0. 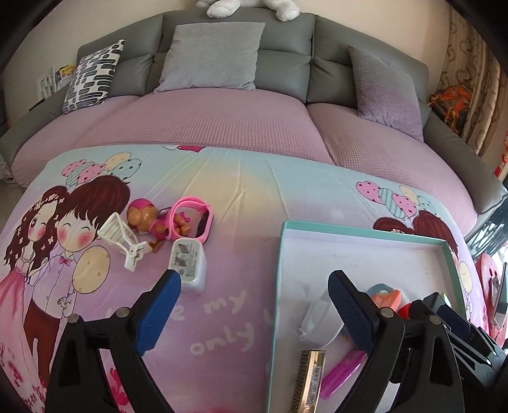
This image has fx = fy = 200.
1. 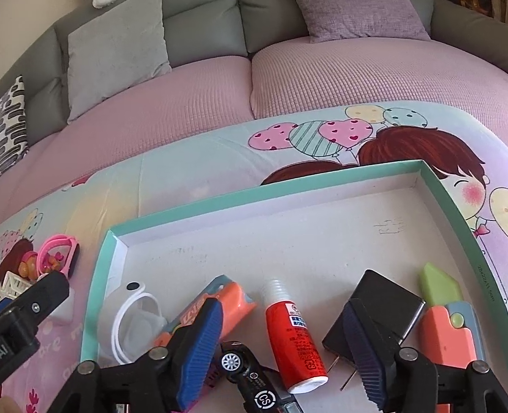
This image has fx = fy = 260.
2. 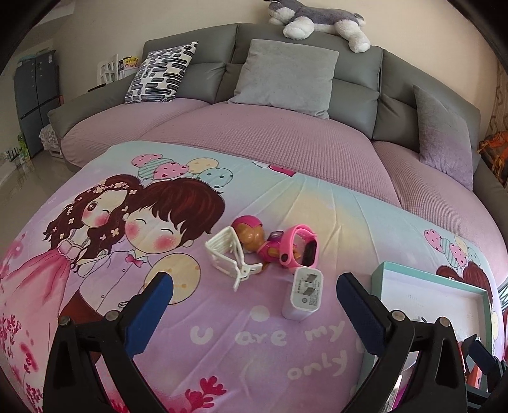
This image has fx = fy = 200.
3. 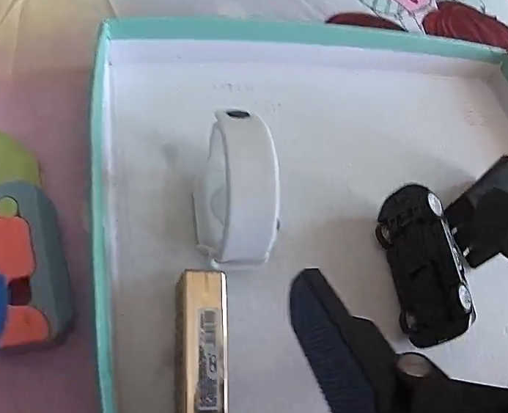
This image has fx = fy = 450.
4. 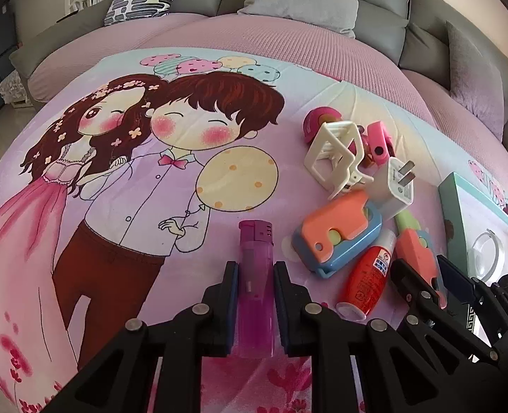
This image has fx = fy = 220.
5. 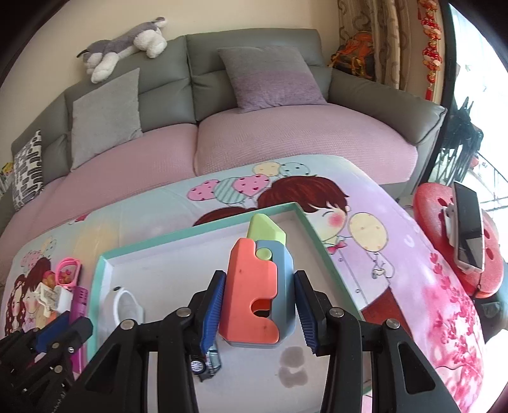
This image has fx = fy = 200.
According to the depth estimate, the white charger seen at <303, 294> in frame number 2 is 5.9 inches from the camera.
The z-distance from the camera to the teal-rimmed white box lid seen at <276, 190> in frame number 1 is 8.1 inches.
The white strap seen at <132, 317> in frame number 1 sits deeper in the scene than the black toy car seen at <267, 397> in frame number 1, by 2.6 inches.
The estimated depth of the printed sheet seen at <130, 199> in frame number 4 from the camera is 5.8 inches.
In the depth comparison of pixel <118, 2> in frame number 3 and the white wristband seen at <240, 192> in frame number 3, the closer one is the white wristband seen at <240, 192> in frame number 3.
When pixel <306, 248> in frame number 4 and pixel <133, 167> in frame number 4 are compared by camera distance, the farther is pixel <133, 167> in frame number 4.
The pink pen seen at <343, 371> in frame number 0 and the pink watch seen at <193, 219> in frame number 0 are 9.0 inches apart.
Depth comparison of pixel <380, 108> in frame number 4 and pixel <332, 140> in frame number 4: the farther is pixel <380, 108> in frame number 4.
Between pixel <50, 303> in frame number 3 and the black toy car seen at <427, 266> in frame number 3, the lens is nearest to pixel <50, 303> in frame number 3.
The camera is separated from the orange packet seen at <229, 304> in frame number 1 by 5.6 inches.
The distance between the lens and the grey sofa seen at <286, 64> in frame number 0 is 25.6 inches.
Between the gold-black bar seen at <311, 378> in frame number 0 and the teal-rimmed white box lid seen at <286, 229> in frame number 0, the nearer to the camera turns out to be the gold-black bar.
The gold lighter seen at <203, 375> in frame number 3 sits 5.9 inches from the camera.
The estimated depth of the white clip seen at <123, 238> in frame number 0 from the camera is 6.0 inches.
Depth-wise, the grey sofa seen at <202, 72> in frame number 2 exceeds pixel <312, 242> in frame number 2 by 24.4 inches.
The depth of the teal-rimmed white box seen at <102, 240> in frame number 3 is 6.1 inches.
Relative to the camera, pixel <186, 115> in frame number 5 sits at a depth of 30.4 inches.
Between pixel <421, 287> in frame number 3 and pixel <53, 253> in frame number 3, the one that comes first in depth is pixel <53, 253> in frame number 3.
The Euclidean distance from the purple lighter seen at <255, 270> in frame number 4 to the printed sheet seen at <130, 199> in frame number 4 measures 4.2 inches.
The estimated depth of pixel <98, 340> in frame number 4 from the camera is 3.6 inches.
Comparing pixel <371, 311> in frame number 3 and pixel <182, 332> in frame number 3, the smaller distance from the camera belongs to pixel <182, 332> in frame number 3.
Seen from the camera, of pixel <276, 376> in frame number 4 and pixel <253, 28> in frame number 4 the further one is pixel <253, 28> in frame number 4.
